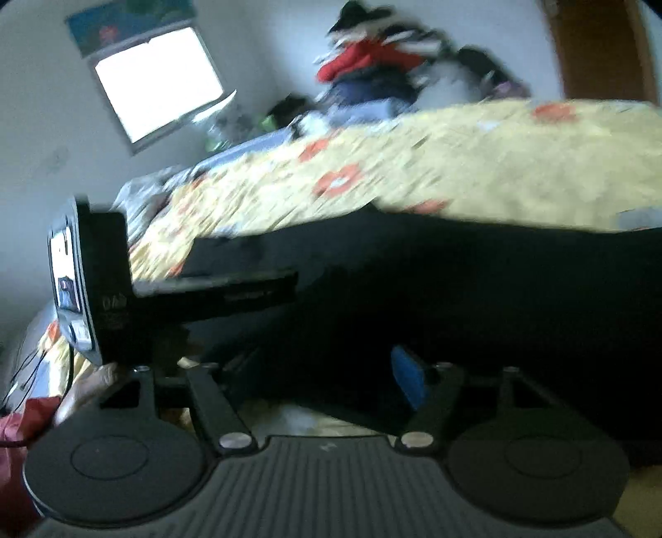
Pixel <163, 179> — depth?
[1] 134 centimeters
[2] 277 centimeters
1
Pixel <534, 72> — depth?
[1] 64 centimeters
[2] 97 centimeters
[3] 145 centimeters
3
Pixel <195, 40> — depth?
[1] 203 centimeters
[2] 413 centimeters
1
